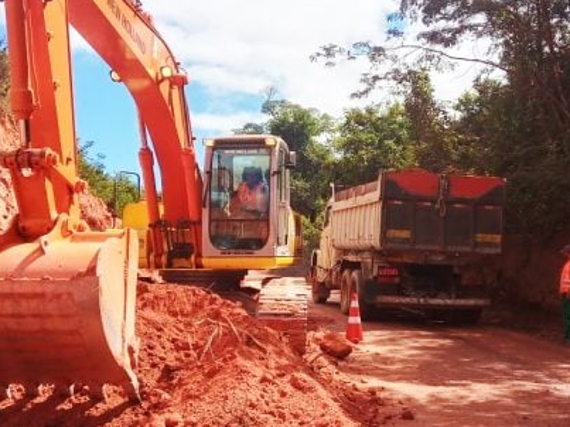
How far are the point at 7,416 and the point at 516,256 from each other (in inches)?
494

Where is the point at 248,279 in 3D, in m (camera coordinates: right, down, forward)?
(-0.53, 0.95, 11.52)

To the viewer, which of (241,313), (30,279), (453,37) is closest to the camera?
(30,279)

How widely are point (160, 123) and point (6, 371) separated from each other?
14.7ft

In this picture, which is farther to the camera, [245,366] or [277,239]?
[277,239]

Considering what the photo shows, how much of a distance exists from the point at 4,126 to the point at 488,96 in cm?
1057

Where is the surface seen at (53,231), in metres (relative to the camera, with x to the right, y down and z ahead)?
(-1.64, 0.12, 5.67)

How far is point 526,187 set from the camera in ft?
50.6

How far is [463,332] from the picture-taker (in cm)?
1319

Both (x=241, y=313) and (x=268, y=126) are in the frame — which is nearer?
(x=241, y=313)

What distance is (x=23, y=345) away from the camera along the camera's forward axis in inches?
210

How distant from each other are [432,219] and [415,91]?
683 cm

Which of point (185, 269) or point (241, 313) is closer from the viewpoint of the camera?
point (241, 313)

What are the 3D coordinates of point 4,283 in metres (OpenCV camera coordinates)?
(-1.82, 0.45, 5.23)

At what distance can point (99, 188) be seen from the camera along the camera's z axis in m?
21.8

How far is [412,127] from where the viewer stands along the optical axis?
21.7 m

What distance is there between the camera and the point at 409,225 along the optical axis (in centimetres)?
1392

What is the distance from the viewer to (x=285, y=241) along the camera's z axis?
11642mm

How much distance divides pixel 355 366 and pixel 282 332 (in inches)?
61.8

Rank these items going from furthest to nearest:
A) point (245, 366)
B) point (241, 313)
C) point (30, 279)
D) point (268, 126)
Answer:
1. point (268, 126)
2. point (241, 313)
3. point (245, 366)
4. point (30, 279)

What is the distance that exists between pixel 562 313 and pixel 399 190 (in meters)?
3.56

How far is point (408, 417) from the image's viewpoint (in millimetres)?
6774

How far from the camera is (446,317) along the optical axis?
1519 cm
